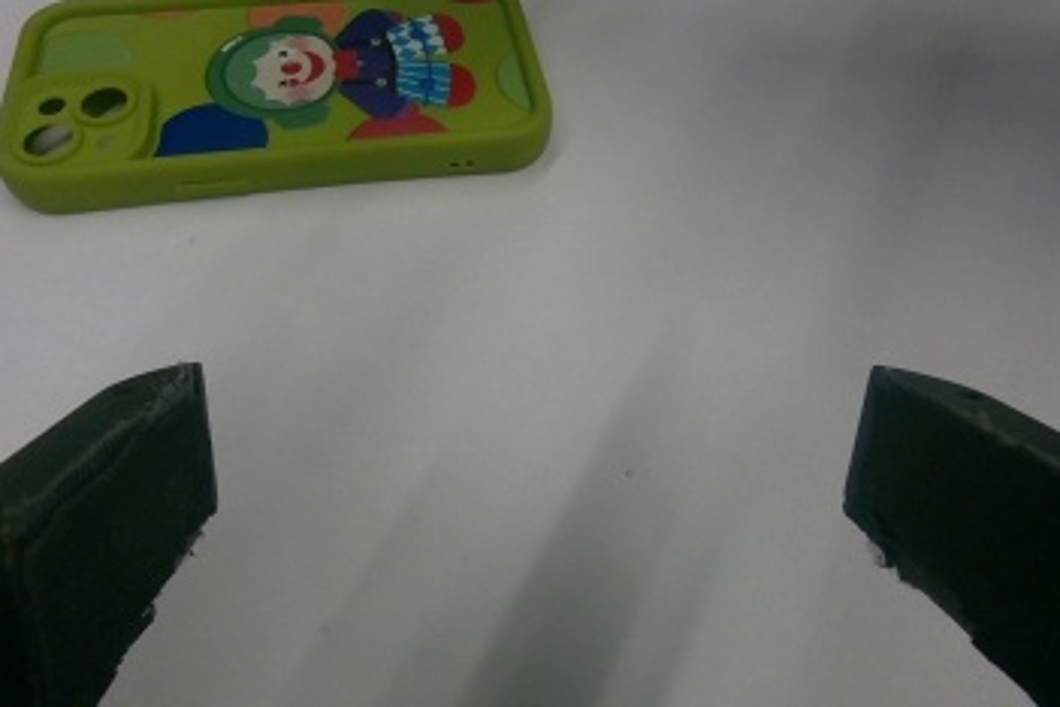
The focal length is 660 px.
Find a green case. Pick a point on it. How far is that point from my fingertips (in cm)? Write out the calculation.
Where the fingertips would meet: at (526, 388), depth ~ 11.4 cm
Green case: at (246, 92), depth ~ 18.5 cm
Ahead = object depth - fingertip depth = 18.5 - 11.4 = 7.1 cm
Right of the fingertips ~ -7.3 cm
Down from the fingertips ~ -7.9 cm
Distance = sqrt(ahead**2 + right**2 + down**2) = sqrt(7.1**2 + (-7.3)**2 + (-7.9)**2) = 12.9 cm
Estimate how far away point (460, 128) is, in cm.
18.2
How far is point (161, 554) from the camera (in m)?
0.07
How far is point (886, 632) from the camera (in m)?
0.14
